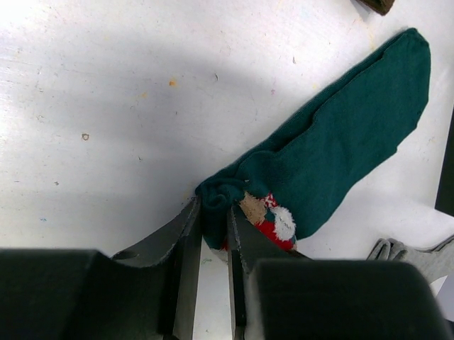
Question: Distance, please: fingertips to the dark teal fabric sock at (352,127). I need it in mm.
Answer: 112 millimeters

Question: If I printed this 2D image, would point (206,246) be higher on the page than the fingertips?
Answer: no

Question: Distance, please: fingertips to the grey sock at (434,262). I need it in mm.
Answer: 388 millimeters

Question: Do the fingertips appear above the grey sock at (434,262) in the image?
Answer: yes

